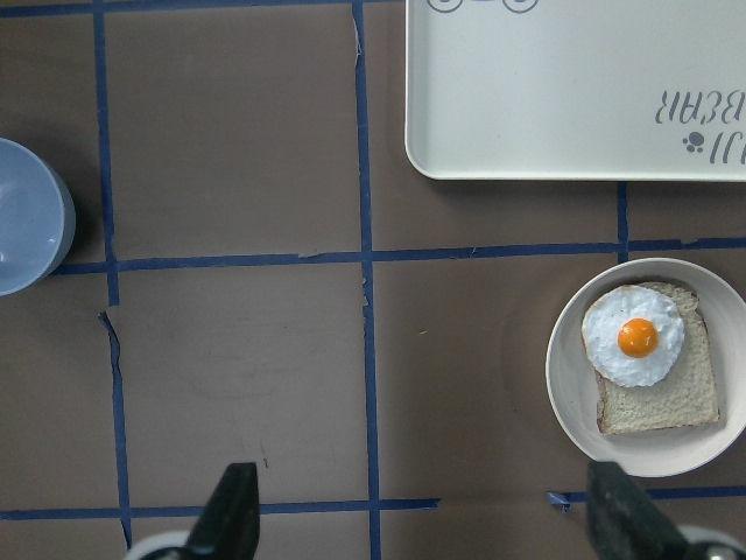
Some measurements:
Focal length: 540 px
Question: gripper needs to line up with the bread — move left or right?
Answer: right

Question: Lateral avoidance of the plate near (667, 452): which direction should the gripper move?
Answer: left

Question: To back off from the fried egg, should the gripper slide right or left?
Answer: left

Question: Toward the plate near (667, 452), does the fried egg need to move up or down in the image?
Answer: down

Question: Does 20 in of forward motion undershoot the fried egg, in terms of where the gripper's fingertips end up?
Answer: No

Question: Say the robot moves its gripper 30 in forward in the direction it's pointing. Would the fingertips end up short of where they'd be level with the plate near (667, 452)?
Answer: No

